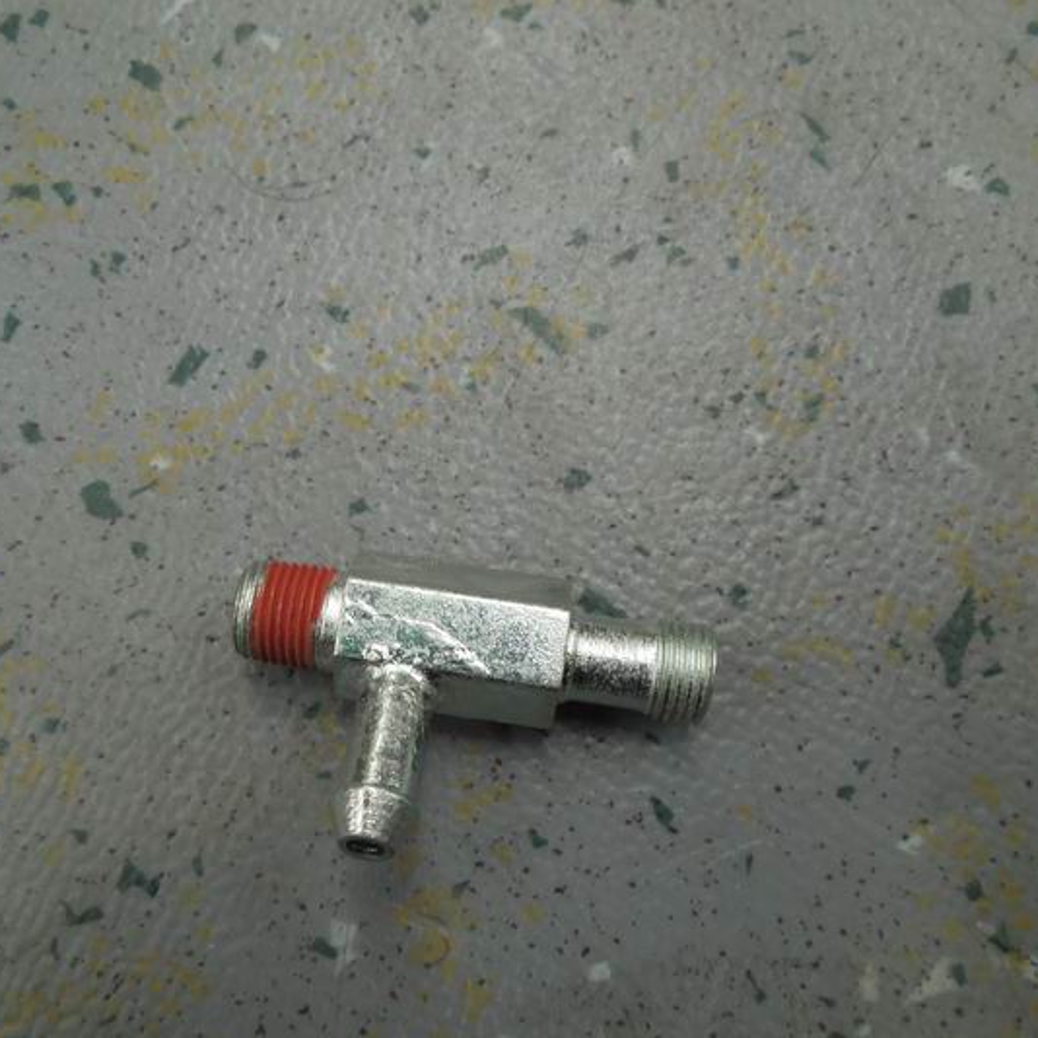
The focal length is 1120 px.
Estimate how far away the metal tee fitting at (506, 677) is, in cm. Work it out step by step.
Edges: (235, 646), (716, 646)
True span ≈ 4.6 cm
Span in pixels = 716 − 235 = 481 px
Depth = focal length × true span / span in pixels = 1120 × 4.6 / 481 = 10.7 cm
